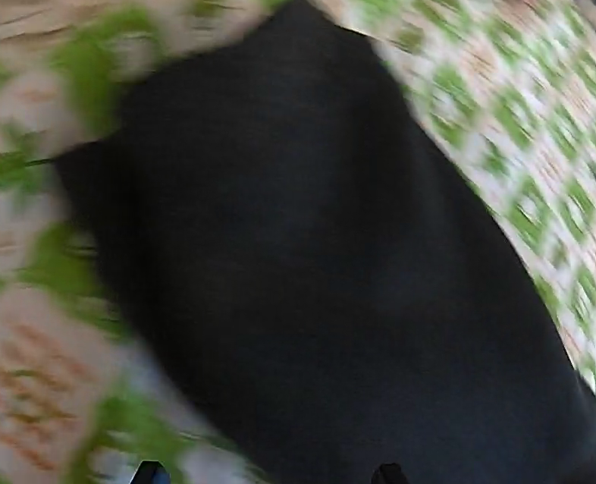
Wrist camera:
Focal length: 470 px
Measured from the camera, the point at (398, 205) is 6.3 inches away.
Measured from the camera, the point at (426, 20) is 9.6 inches away.
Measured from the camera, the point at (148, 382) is 5.1 inches away.
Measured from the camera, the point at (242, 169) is 5.3 inches away.
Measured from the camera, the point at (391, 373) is 5.9 inches away.
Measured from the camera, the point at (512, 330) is 7.0 inches away.
